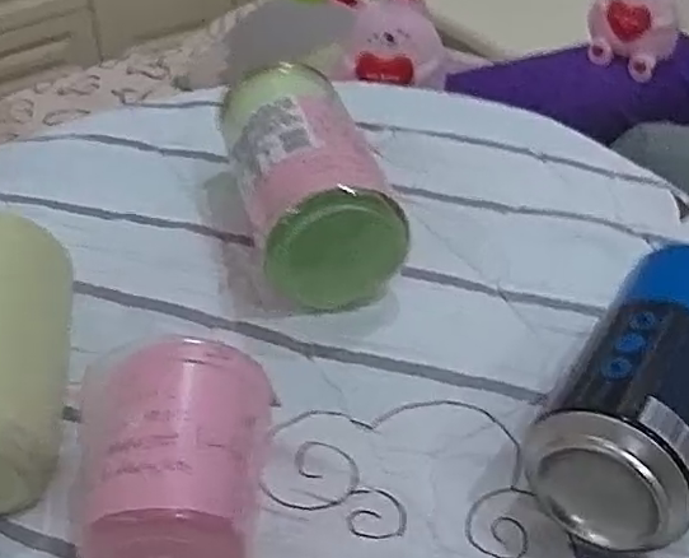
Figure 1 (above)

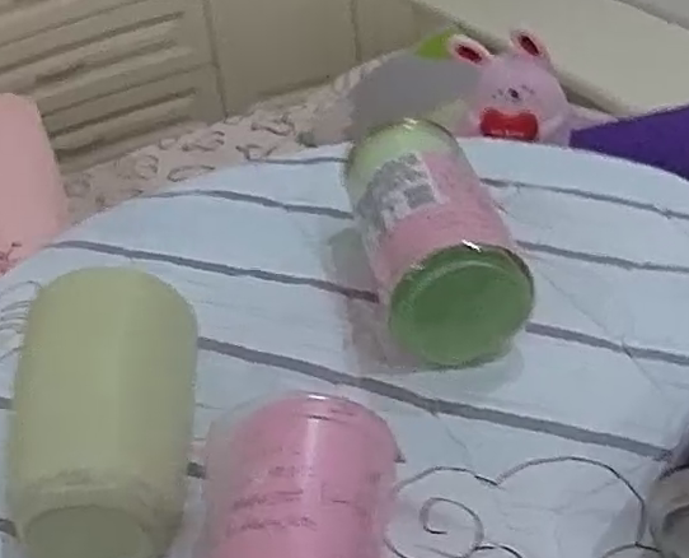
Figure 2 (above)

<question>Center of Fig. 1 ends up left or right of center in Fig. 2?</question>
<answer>Right</answer>
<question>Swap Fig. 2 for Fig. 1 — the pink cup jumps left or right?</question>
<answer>Left</answer>
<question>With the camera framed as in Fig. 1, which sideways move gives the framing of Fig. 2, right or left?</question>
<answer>Left</answer>
